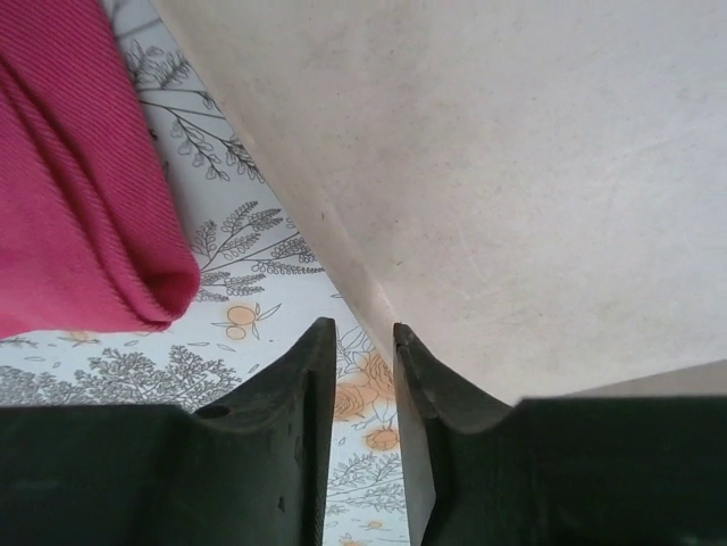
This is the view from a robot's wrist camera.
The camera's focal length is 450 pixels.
left or right to line up w/ the magenta towel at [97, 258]?

Left

